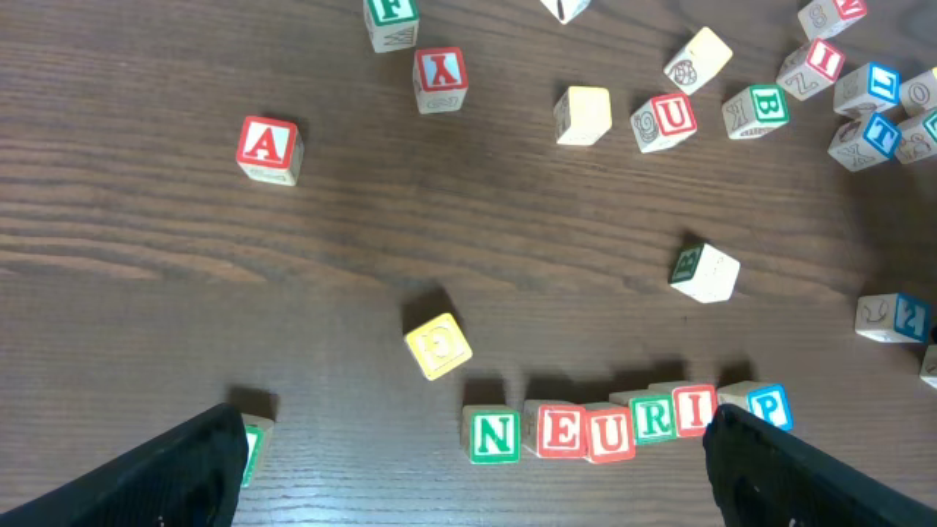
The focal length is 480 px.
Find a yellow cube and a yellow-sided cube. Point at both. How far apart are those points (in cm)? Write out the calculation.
Yellow cube: pixel (697, 63), depth ≈ 34.9 cm
Yellow-sided cube: pixel (437, 344), depth ≈ 27.8 cm
Gap across the image ≈ 27.0 cm
Depth gap = 34.9 − 27.8 = 7.1 cm
Total distance = √(gap across the image² + depth gap²) = √(27.0² + 7.1²) = 27.9 cm
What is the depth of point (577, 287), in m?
0.332
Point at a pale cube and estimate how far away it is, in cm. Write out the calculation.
Pixel: (707, 270)
Edge pixels: (694, 297), (718, 250)
Span in the image = √((718 − 694)² + (297 − 250)²) = 53 px
Physical span ≈ 3.6 cm
Distance from the camera = focal length × physical span / span in the image = 480 × 3.6 / 53 = 32.6 cm
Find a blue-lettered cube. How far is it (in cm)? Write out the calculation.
Pixel: (893, 315)
Edge pixels: (893, 294), (893, 341)
Span in the image = 341 − 294 = 47 px
Physical span ≈ 3.5 cm
Distance from the camera = focal length × physical span / span in the image = 480 × 3.5 / 47 = 35.7 cm
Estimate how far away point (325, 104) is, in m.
0.318
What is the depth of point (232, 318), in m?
0.287
